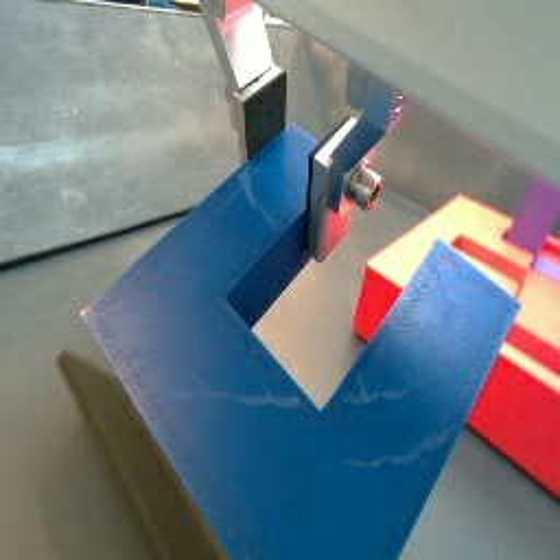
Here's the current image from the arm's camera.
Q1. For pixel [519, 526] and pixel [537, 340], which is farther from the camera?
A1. Pixel [537, 340]

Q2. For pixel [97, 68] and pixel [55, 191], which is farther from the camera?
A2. Pixel [97, 68]

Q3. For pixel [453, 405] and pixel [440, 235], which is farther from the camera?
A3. Pixel [440, 235]

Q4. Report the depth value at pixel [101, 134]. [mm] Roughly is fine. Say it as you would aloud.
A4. Three hundred fifty-seven millimetres

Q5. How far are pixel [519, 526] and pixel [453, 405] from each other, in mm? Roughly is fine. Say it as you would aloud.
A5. One hundred fifty-five millimetres

